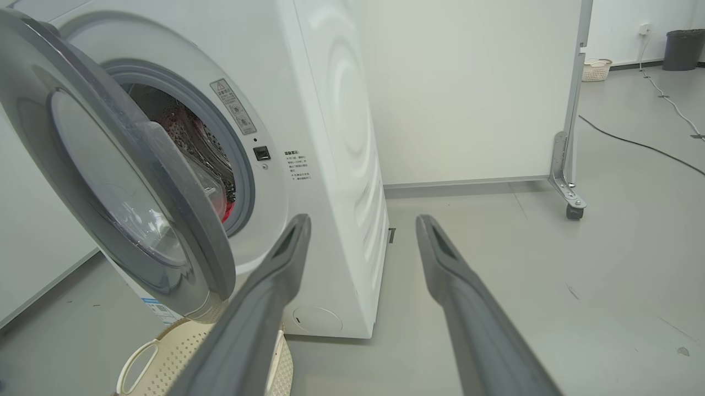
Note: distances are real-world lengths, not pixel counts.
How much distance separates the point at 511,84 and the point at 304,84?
787 millimetres

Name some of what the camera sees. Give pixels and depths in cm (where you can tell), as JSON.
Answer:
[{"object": "washing machine", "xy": [330, 137], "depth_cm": 41.5}, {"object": "black cable", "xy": [638, 143]}, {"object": "cream basket", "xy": [159, 358], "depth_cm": 54.3}]

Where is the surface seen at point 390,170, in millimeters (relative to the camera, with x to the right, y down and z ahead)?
(142, -181, 1026)

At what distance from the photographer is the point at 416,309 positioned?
646 mm

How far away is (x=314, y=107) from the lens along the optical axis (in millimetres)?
363

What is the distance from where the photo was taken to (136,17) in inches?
11.98

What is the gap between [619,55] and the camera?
2.407m

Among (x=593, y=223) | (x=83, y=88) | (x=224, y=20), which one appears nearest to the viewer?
(x=83, y=88)

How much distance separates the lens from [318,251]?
0.471 metres

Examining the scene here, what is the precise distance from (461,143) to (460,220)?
27.1 centimetres

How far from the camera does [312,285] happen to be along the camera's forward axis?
0.519m

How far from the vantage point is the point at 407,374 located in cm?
51.6

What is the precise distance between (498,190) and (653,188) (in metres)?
0.458

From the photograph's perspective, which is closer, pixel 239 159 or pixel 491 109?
pixel 239 159

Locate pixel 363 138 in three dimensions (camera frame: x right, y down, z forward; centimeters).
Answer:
(2.5, -18.6, 63.3)

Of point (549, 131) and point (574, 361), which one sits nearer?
point (574, 361)

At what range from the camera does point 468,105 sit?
34.64 inches

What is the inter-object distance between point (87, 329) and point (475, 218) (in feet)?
4.309
